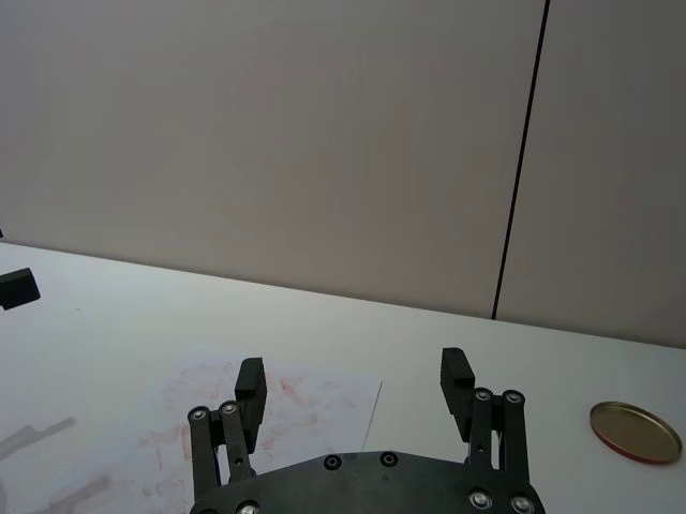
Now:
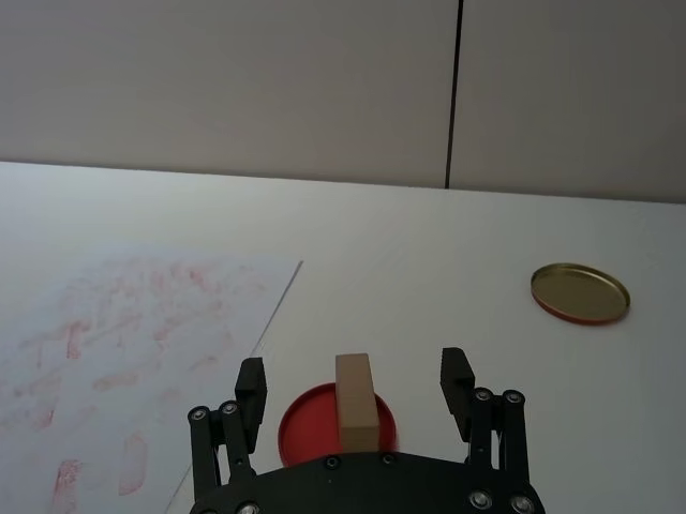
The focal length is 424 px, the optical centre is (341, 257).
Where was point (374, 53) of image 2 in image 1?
[444, 206]
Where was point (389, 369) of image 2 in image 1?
hidden
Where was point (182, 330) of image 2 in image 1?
[287, 440]
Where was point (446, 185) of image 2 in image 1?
[493, 316]
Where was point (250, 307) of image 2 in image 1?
[344, 423]
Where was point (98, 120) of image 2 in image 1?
[185, 231]
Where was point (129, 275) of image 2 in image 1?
[225, 381]
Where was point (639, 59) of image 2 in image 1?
[661, 234]
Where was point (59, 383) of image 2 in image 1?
[184, 486]
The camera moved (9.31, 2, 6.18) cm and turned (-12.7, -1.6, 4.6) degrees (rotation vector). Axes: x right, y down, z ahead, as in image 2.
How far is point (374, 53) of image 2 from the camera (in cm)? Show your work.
Match in image 1: (444, 206)
Lens distortion: small
Corrected for the turn = (444, 206) rotated by (12.7, 1.6, -4.6) degrees = (454, 96)
Shift in x = 454 − 374 = 80 px
Pixels from centre = 454 − 341 = 113 px
Depth = (focal length × move right − pixels from centre × move ahead) ÷ shift = (424 × 9.31 − 113 × 6.18) ÷ 80 = (3947.44 − 698.34) ÷ 80 = 3249.1 ÷ 80 = 40.6 cm
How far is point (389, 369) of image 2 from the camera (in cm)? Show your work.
Match in image 1: hidden, so can't triangulate
Depth ≈ 27.8 cm
